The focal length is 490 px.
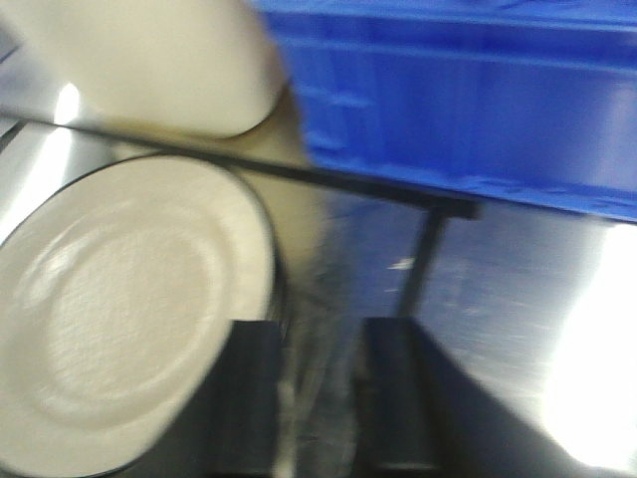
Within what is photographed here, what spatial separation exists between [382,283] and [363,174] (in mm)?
104

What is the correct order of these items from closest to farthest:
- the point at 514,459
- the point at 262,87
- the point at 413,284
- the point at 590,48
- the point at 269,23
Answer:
the point at 514,459 → the point at 590,48 → the point at 269,23 → the point at 413,284 → the point at 262,87

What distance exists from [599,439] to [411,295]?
14.4 centimetres

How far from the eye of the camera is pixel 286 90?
1.599 feet

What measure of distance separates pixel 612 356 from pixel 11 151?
597 millimetres

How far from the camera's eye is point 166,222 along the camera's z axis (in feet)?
1.24

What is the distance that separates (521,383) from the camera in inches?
12.71

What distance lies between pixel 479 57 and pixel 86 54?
0.33 m

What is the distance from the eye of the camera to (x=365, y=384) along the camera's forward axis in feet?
0.30

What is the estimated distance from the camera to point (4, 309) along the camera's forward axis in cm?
35.0

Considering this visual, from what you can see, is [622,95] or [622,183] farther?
[622,183]

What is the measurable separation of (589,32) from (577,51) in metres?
0.01

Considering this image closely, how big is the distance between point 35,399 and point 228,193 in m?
0.18

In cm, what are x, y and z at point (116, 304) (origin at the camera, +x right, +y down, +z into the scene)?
(-14.3, 5.8, 35.0)

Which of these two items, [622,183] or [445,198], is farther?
[445,198]

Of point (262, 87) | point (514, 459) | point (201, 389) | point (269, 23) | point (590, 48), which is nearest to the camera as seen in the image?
point (514, 459)

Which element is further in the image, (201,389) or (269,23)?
(269,23)

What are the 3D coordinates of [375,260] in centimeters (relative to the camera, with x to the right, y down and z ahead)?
(4.5, 3.0, 38.9)

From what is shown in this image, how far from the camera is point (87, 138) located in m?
0.53

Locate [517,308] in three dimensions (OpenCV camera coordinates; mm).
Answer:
(140, 61, 350)

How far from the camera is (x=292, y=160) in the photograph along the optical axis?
451mm

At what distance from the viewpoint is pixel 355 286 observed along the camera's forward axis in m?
0.38

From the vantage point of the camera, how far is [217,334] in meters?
0.32
